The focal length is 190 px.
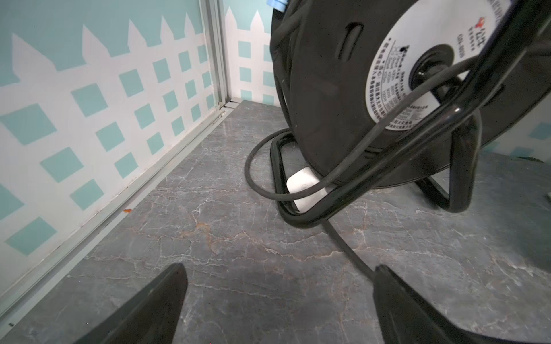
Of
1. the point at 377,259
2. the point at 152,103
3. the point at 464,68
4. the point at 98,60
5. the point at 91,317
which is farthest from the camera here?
the point at 152,103

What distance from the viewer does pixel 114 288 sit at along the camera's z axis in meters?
0.170

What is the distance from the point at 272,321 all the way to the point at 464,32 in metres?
0.255

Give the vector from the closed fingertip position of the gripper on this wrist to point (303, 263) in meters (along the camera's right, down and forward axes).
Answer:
(0.027, 0.041, 0.102)

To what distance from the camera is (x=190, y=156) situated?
29.8 cm

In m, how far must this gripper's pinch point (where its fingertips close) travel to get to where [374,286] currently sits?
0.049

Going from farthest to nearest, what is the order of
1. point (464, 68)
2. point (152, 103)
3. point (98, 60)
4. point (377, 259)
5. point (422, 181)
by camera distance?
1. point (152, 103)
2. point (422, 181)
3. point (98, 60)
4. point (377, 259)
5. point (464, 68)

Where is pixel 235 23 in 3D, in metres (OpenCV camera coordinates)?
(-0.089, -0.286, 0.407)

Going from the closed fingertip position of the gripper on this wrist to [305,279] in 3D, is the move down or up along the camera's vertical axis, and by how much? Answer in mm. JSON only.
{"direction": "down", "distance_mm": 51}

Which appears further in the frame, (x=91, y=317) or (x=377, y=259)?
(x=377, y=259)

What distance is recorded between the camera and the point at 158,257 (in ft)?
0.627

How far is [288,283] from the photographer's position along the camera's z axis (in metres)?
0.183

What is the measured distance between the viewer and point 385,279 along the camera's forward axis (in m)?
0.085

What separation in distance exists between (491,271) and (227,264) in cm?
27.8

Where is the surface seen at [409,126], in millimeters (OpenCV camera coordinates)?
(129, -38, 188)

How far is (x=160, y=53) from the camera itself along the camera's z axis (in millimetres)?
312

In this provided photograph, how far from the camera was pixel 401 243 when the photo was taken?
220 millimetres

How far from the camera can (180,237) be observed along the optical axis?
208 mm

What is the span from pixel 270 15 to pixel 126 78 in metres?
0.281

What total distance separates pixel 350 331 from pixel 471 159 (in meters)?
0.167

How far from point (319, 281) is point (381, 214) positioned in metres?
0.120

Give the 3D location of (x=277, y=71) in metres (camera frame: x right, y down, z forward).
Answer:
(0.000, -0.072, 0.155)

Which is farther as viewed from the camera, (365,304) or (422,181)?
(422,181)

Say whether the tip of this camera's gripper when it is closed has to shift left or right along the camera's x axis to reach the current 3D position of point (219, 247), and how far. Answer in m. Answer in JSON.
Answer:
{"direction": "left", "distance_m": 0.061}

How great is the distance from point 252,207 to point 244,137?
0.146 metres

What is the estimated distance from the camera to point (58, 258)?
0.712 ft
